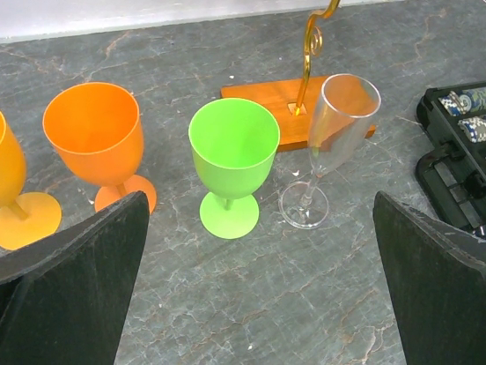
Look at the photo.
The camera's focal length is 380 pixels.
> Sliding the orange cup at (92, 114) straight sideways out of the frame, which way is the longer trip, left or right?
Right.
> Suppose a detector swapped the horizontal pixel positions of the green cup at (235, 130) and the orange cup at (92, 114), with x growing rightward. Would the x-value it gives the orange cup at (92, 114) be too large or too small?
Too large.
